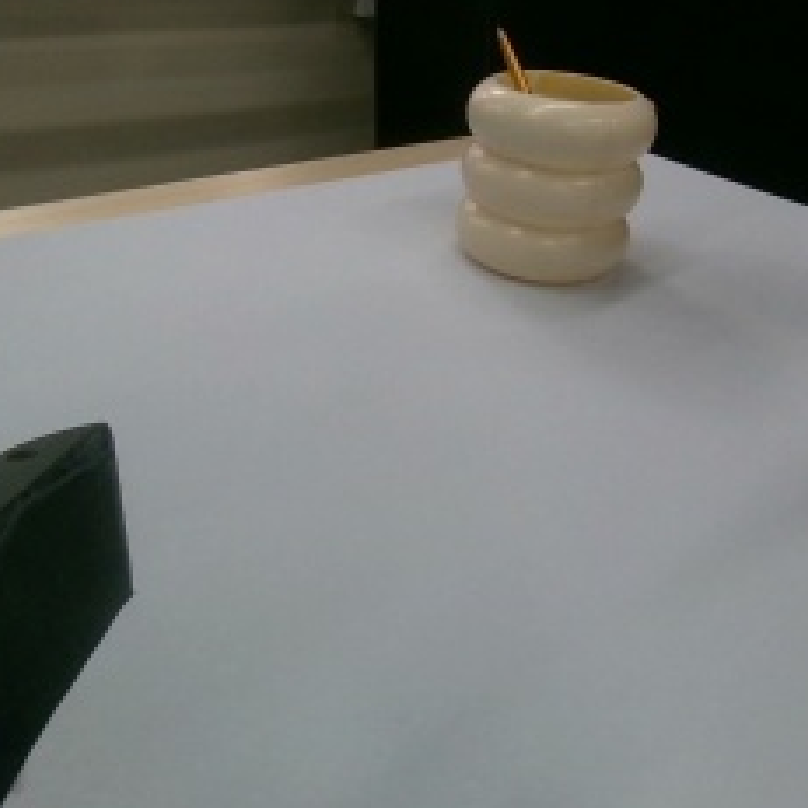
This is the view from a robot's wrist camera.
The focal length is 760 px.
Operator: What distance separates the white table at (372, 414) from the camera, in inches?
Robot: About 12.3 inches from the camera.
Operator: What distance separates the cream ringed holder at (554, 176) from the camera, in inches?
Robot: About 15.6 inches from the camera.
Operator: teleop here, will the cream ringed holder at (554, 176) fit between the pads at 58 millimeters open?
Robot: no
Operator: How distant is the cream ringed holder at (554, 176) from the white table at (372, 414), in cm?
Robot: roughly 17.3 centimeters
